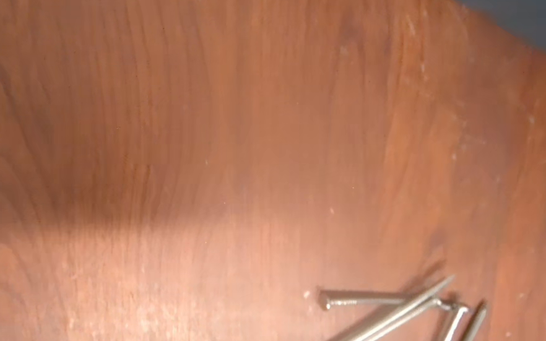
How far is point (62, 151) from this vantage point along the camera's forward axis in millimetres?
145

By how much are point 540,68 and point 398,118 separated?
0.07 meters

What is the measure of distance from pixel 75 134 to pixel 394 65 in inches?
5.09

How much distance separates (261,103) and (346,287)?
8.5 cm

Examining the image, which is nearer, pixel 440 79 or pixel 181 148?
pixel 181 148

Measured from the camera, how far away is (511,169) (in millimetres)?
206

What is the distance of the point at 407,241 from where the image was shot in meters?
0.20

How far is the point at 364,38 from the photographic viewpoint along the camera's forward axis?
177mm

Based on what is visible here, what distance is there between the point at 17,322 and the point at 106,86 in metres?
0.09

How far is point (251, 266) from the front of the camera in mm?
175

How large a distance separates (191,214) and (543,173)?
6.25 inches

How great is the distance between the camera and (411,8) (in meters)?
0.18

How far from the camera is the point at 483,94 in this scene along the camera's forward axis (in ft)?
0.65

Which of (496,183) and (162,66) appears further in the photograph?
(496,183)

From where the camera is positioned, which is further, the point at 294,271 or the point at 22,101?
the point at 294,271

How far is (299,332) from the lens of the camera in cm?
18.7

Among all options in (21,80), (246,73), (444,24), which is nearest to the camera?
(21,80)

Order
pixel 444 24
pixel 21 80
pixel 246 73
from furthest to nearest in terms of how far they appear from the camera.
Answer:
pixel 444 24 → pixel 246 73 → pixel 21 80

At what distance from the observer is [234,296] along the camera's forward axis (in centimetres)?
17.5

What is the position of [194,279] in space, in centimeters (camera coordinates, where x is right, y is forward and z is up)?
(-3.3, 16.8, -4.2)

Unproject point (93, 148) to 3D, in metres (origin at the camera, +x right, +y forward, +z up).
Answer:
(-0.069, 0.148, 0.008)

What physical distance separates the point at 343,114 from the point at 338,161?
1.8cm

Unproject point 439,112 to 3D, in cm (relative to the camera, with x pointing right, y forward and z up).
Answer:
(6.7, 19.2, 2.2)
